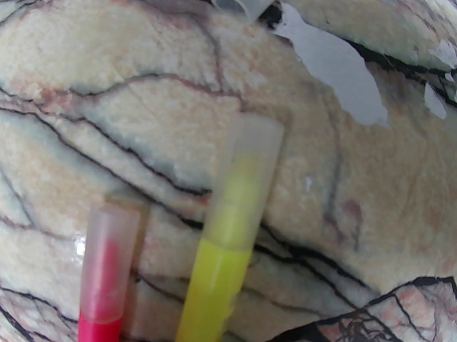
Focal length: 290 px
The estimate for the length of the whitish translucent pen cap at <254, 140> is 1.6 inches.
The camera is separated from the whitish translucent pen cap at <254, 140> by 3.2 inches.
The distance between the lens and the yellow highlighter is 3.1 inches.
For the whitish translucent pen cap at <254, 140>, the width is 0.6 inches.
